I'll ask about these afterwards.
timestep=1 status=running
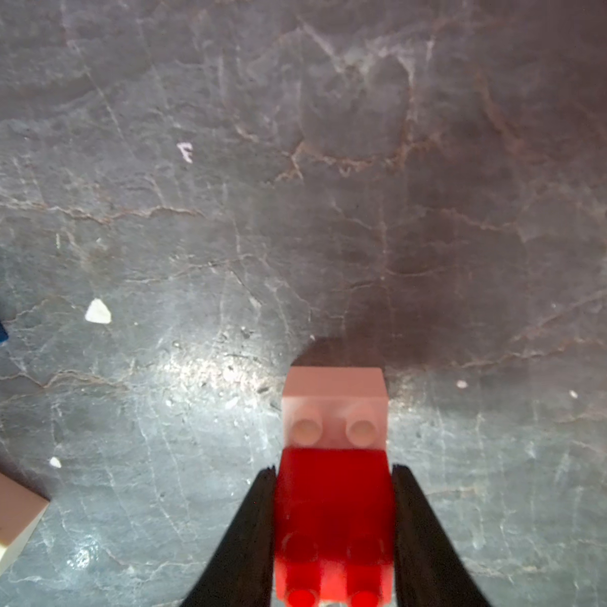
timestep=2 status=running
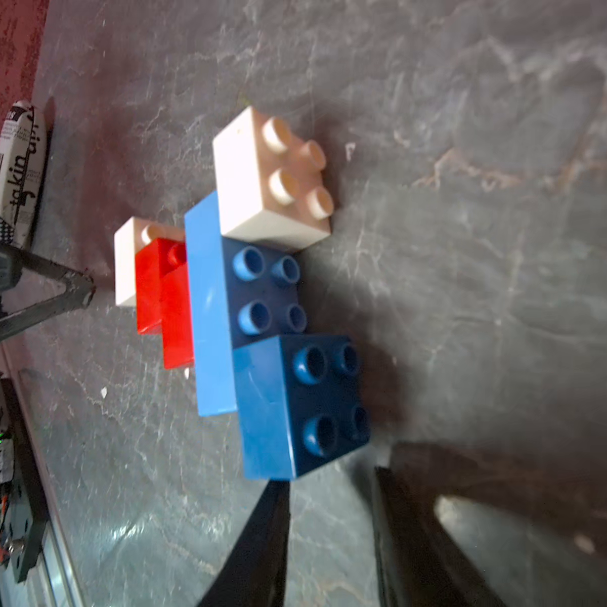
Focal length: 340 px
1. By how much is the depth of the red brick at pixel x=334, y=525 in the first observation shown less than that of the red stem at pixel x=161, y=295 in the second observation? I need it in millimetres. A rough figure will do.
42 millimeters.
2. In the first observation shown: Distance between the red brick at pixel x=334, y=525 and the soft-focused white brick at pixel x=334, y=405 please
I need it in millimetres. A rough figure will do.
28 millimeters.
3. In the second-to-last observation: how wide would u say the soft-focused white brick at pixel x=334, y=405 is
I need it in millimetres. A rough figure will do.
32 millimeters.
